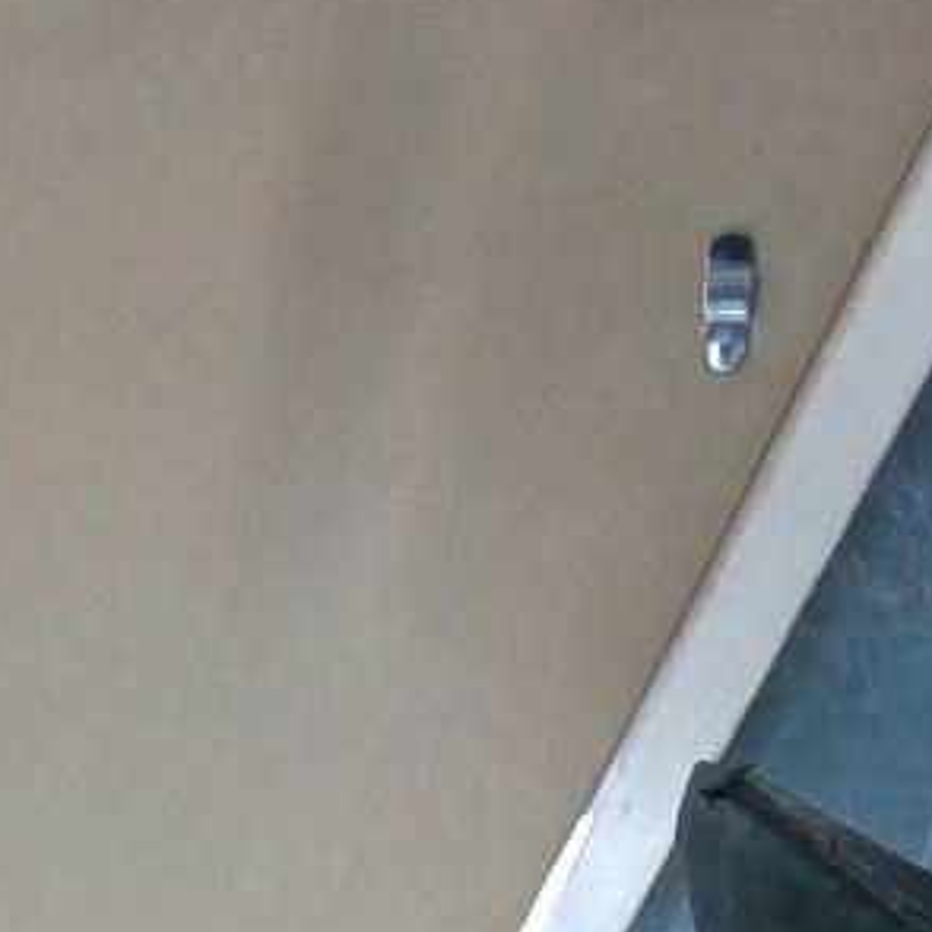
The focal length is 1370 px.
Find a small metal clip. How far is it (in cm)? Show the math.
Location: (730, 255)
Edges: (730, 233), (730, 372)
Size in the image = 372 - 233 = 139 px
True size ≈ 2.4 cm
Distance from the camera = focal length * true size / size in the image = 1370 * 2.4 / 139 = 23.7 cm
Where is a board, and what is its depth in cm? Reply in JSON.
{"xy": [74, 423], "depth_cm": 29.9}
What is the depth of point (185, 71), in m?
0.275
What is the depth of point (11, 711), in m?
0.319
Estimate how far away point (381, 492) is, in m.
0.274
